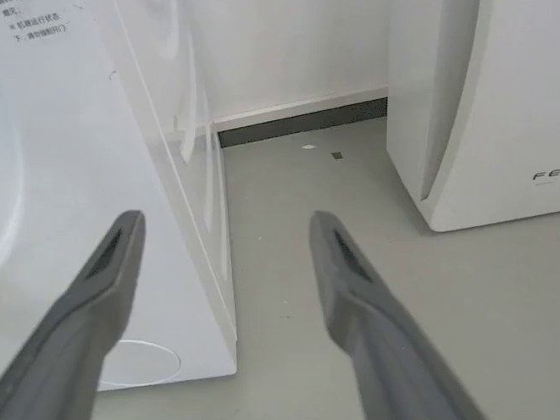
In this photo, of the white FEELBIRD appliance at [525, 51] and the washing machine at [59, 153], the one closer to the camera is the washing machine.
Of the point at [38, 301] and the point at [533, 268], the one with the larger depth is the point at [533, 268].
With the point at [174, 373] set to zero depth, the point at [414, 222] sits at 8 inches.
